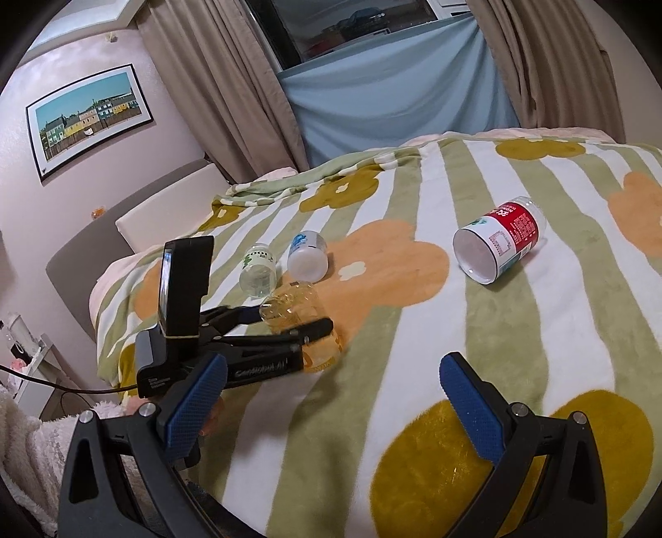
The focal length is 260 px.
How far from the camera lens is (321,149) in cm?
116.3

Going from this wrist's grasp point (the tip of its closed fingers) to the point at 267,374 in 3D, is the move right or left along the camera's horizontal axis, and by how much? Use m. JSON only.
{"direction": "left", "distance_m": 0.040}

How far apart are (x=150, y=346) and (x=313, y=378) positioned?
0.145m

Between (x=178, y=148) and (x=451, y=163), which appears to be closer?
(x=451, y=163)

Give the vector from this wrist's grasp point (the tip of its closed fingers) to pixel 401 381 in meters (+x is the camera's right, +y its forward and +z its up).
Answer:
(0.054, 0.055, -0.042)

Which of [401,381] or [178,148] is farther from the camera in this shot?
[178,148]

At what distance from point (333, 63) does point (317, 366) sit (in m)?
1.264

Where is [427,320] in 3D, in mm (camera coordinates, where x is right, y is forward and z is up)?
(90, 225, -36)

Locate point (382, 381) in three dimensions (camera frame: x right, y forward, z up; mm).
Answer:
(41, 192, -81)

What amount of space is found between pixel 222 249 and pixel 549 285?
2.359 feet

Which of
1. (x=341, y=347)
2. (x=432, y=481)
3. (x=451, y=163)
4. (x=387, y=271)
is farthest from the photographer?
(x=451, y=163)

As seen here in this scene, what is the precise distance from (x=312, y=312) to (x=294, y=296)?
0.067ft

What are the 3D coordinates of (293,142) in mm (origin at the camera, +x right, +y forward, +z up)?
(-186, 1111, 685)

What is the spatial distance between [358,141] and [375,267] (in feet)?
3.275

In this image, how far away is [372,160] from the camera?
67.7 cm

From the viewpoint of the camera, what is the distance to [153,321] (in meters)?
0.476

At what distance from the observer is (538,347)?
14.4 cm

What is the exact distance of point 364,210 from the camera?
504 millimetres

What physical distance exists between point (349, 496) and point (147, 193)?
131.0 cm

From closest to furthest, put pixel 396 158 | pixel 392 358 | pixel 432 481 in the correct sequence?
1. pixel 432 481
2. pixel 392 358
3. pixel 396 158

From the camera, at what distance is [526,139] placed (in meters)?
0.405

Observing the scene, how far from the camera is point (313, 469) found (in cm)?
15.0

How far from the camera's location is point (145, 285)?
58.9cm

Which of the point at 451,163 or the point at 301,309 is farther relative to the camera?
the point at 451,163

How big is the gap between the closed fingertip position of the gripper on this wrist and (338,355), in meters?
0.111

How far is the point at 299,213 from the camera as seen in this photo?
25.87 inches

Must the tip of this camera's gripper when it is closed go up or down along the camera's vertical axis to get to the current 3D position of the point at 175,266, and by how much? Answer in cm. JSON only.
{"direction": "up", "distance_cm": 4.6}
